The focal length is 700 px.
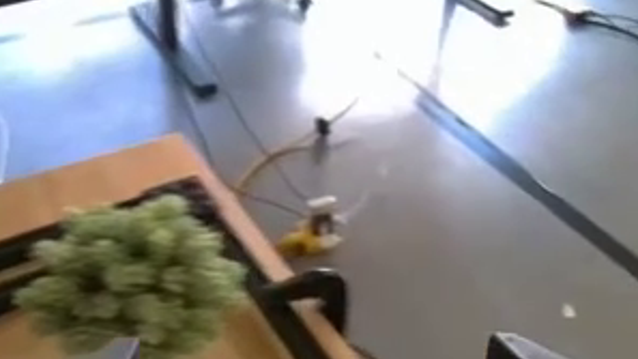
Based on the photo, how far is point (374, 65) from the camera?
2777 mm

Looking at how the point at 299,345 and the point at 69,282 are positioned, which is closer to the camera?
the point at 69,282

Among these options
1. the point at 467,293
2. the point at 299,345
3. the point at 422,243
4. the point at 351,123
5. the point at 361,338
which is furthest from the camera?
the point at 351,123

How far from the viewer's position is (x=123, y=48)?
277.7 centimetres

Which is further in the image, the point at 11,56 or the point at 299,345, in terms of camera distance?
the point at 11,56

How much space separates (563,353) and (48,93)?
1.900 meters

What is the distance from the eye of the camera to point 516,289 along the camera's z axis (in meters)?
1.875

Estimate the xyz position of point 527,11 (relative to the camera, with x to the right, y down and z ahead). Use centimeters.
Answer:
(90.5, -72.7, 323.1)

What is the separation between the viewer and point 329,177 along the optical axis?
7.225ft

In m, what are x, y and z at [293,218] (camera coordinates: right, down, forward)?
(-0.078, 0.115, 2.041)

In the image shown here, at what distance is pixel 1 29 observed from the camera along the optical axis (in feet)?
9.359

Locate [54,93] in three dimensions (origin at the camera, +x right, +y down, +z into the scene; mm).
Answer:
(-959, -311, 2490)

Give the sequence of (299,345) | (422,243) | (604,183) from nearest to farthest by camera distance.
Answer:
1. (299,345)
2. (422,243)
3. (604,183)

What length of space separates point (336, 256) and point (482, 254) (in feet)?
1.336

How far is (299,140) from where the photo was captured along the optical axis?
2.351 meters

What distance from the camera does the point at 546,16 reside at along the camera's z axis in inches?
126.00

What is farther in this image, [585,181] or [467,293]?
[585,181]

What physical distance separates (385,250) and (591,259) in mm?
567

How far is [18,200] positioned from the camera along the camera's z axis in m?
0.705

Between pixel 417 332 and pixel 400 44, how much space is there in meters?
1.515

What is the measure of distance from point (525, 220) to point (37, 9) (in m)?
2.216

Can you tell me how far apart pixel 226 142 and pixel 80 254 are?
186.2cm

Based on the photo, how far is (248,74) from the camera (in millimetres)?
2678
